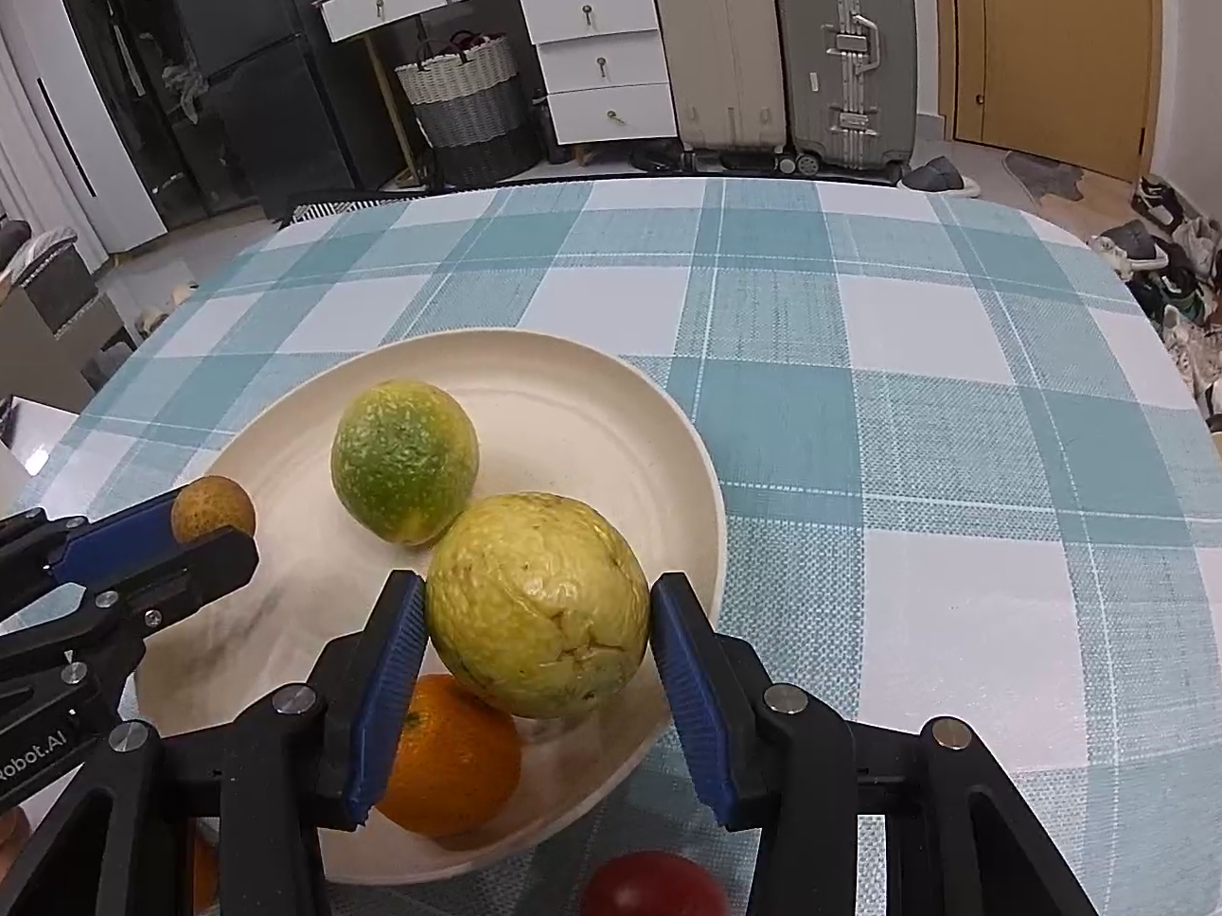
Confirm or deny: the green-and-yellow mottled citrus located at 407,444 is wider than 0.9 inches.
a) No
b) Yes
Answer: b
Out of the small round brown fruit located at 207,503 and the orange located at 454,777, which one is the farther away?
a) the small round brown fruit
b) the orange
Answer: a
